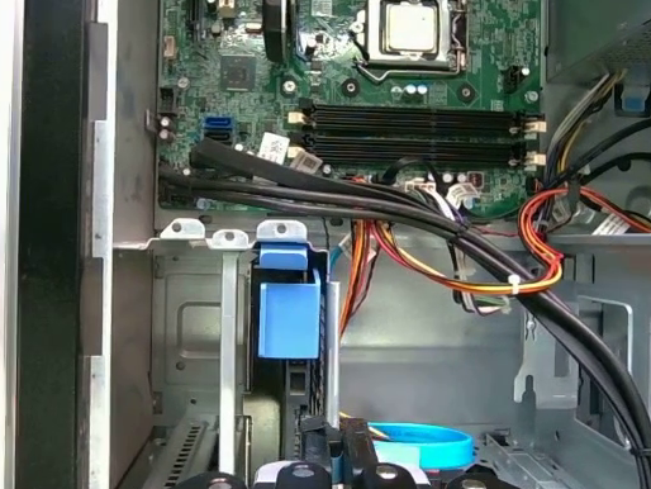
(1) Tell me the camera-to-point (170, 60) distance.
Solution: 30.9 cm.
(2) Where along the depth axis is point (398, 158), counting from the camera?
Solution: 31.5 cm.
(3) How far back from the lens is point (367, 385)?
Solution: 33.8 cm.
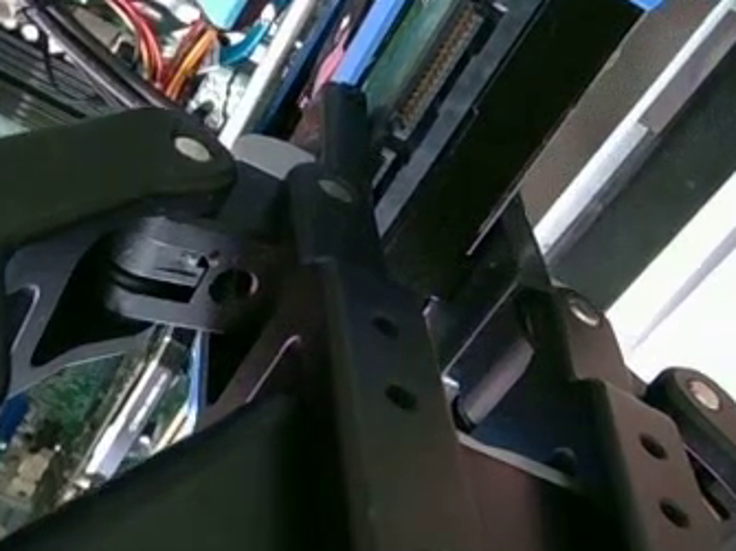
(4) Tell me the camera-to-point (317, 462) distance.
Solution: 7.8 cm.
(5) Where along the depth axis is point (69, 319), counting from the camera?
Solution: 10.3 cm.
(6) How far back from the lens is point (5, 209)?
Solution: 8.5 cm.
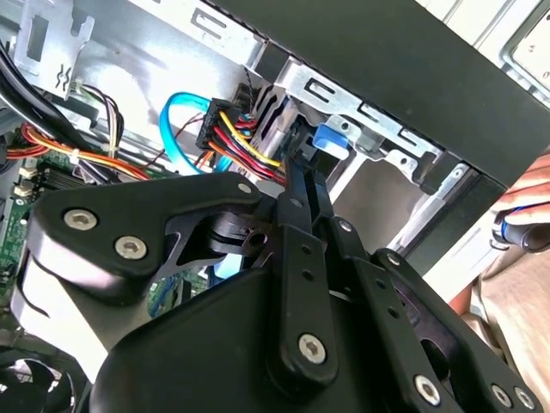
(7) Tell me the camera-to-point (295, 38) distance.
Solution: 11.8 cm.
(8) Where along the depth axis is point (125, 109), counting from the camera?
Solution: 29.4 cm.
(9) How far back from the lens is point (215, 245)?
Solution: 11.2 cm.
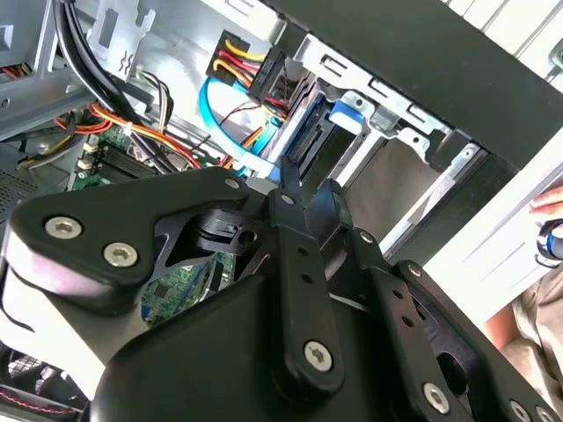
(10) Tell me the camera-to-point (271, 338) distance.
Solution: 7.1 cm.
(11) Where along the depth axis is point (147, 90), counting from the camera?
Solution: 32.3 cm.
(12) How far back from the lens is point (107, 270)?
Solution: 6.4 cm.
